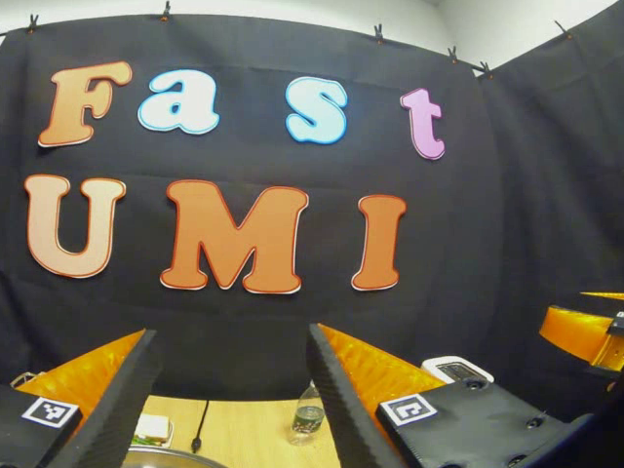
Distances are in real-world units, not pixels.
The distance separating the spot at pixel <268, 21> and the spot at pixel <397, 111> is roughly 52.0 cm.
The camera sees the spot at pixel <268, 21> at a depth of 76.6 cm.
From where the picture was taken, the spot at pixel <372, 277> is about 87.4 cm away.
